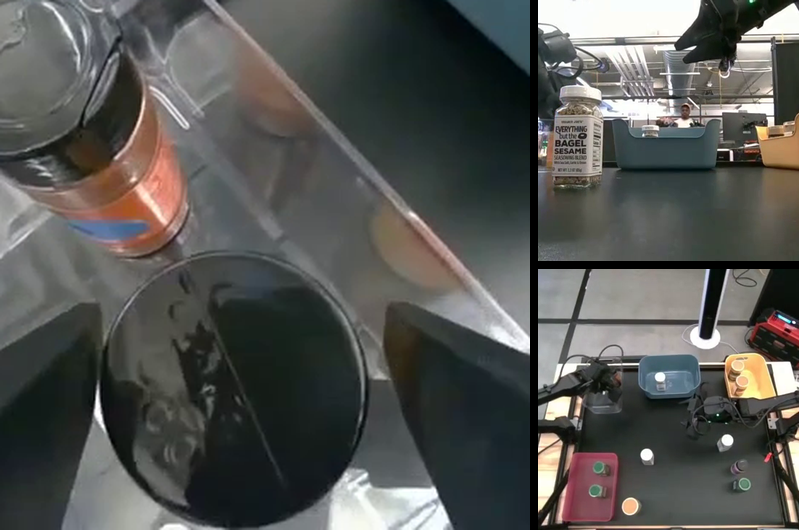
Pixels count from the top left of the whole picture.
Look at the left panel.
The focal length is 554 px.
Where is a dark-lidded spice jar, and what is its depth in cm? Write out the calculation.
Location: (234, 386)
Edges: (101, 389), (367, 389)
Apparent size = 367 - 101 = 266 px
Real size ~ 4.5 cm
Depth = focal length * real size / apparent size = 554 * 4.5 / 266 = 9.4 cm
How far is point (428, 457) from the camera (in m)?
0.090
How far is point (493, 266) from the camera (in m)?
0.199
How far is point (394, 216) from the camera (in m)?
0.208
